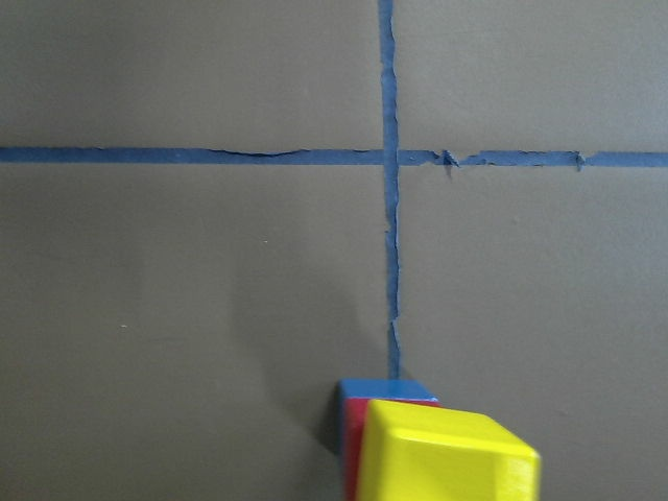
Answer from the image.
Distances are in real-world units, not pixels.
> I'm wondering how far point (x=570, y=479) is from point (x=581, y=297).
Around 11.6 cm, point to point.
> From this vantage point, how far off is point (x=91, y=130)?
Estimated at 30.5 cm.
> Let me know the depth of point (x=138, y=225).
30.3 cm or so.
> Distance of point (x=38, y=379) relative to point (x=496, y=42)?
My estimate is 36.1 cm.
> How long would a straight line from point (x=91, y=130) to point (x=553, y=97) be?
My estimate is 30.0 cm.
> For this image, determine the depth of point (x=581, y=297).
Looks like 31.5 cm.
> Point (x=570, y=479) is how far from the camera?
Close to 30.8 cm.
> Tell me how far into the scene point (x=496, y=42) sits, measured from the camera.
Looks like 32.2 cm.
